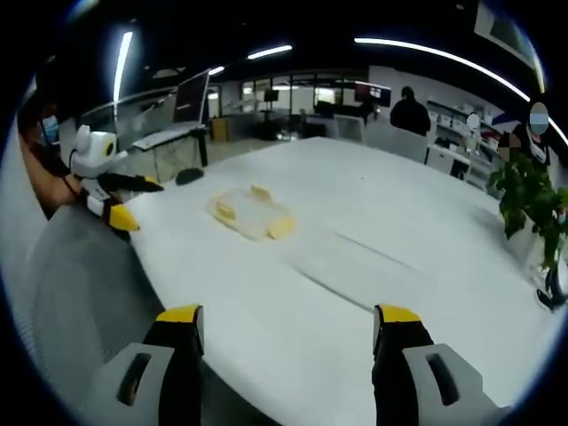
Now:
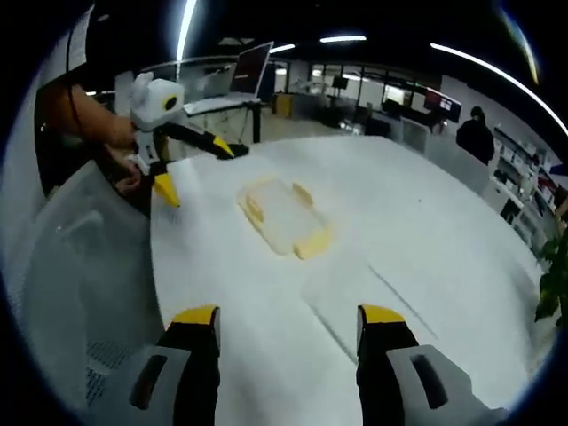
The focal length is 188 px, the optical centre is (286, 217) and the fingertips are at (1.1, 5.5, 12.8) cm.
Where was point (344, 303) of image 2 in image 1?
[323, 261]
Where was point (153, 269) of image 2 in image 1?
[149, 279]
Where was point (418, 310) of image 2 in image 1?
[394, 256]
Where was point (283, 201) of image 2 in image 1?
[245, 202]
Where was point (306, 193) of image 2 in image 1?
[264, 192]
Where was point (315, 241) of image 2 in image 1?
[282, 225]
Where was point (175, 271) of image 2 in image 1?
[168, 275]
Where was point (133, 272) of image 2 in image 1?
[131, 286]
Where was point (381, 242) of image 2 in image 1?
[339, 215]
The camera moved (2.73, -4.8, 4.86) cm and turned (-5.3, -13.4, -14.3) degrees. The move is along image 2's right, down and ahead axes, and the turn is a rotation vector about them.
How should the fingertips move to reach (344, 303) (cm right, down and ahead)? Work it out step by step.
Same point in image 1: (323, 261)
Lens distortion: too large to triangulate
Estimated depth ≈ 20.6 cm
Right of the camera ≈ 7.2 cm
Down from the camera ≈ 10.5 cm
From the fingertips = (right, down, depth) - fingertips = (7.2, 10.5, 20.6) - (1.1, 5.5, 12.8) = (6.1, 5.0, 7.8) cm
If I closed now, would that point be between the fingertips? no
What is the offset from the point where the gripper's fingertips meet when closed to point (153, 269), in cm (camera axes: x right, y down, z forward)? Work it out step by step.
Same point in image 1: (149, 279)
Lens distortion: too large to triangulate
Estimated depth ≈ 21.4 cm
Right of the camera ≈ -19.0 cm
Down from the camera ≈ 7.4 cm
From the fingertips = (right, down, depth) - fingertips = (-19.0, 7.4, 21.4) - (1.1, 5.5, 12.8) = (-20.1, 1.9, 8.6) cm
If I closed now, would that point be between the fingertips? no
